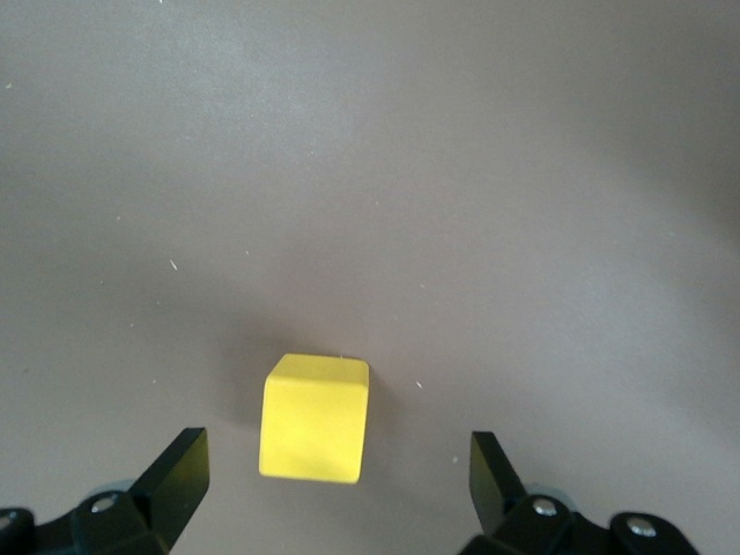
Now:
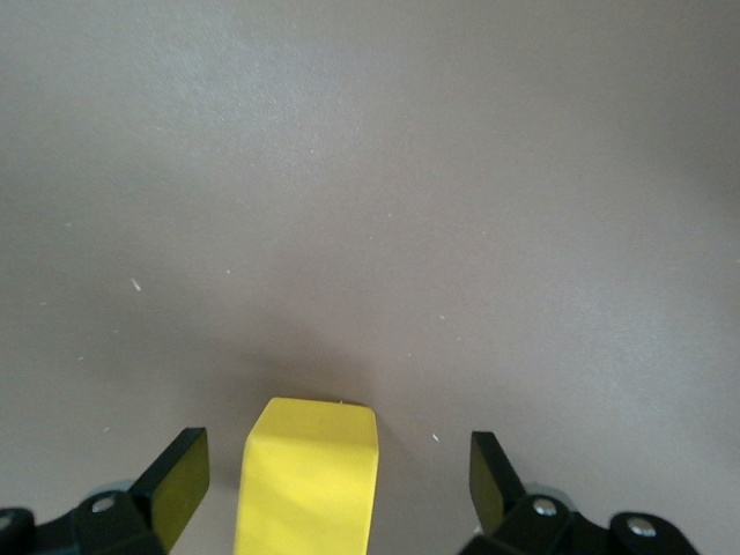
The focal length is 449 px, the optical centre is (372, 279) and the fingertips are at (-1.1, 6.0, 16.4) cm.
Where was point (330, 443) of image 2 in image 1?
[330, 382]
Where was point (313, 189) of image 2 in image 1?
[314, 183]
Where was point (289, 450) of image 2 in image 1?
[298, 386]
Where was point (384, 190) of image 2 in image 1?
[372, 182]
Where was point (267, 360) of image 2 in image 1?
[280, 323]
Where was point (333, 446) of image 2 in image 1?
[332, 384]
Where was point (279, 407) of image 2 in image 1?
[290, 360]
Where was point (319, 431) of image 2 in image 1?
[322, 374]
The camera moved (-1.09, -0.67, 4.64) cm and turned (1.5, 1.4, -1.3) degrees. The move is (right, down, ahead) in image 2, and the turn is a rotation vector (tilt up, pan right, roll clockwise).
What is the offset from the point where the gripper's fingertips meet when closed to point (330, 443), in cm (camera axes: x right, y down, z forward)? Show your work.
Same point in image 1: (330, 382)
Lens distortion: small
Corrected for the turn = (330, 382) rotated by (-1.5, -1.4, 1.3) degrees = (316, 394)
Parallax in y = 394 − 443 = -49 px
Pixels from centre = 394 − 279 = 115 px
Depth = (focal length × move down − pixels from centre × move ahead) ÷ parallax = (449 × (-0.67) − 115 × 4.64) ÷ (-49) = (-300.83 − 533.6) ÷ (-49) = -834.43 ÷ (-49) = 17.0 cm
Right of the camera = (x − centre x) × depth ÷ focal length = (330 − 372) × 17.0 ÷ 449 = -1.6 cm
Down from the camera = (y − centre y) × depth ÷ focal length = (443 − 279) × 17.0 ÷ 449 = 6.2 cm
From the fingertips = (right, down, depth) − fingertips = (-1.6, 6.2, 17.0) − (-1.1, 6.0, 16.4) = (-0.5, 0.2, 0.6) cm
Between the fingers? maybe
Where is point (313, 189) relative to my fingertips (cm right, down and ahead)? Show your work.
Same point in image 1: (314, 183)
Lens distortion: small
Corrected for the turn = (314, 183) rotated by (-1.5, -1.4, 1.3) degrees = (305, 194)
Parallax in x = 305 − 313 = -8 px, too small to triangulate
Depth by eye ≈ 20.5 cm
Right of the camera = (x − centre x) × depth ÷ focal length = (313 − 372) × 20.5 ÷ 449 = -2.7 cm
Down from the camera = (y − centre y) × depth ÷ focal length = (189 − 279) × 20.5 ÷ 449 = -4.1 cm
From the fingertips = (right, down, depth) − fingertips = (-2.7, -4.1, 20.5) − (-1.1, 6.0, 16.4) = (-1.6, -10.1, 4.1) cm
Between the fingers? no
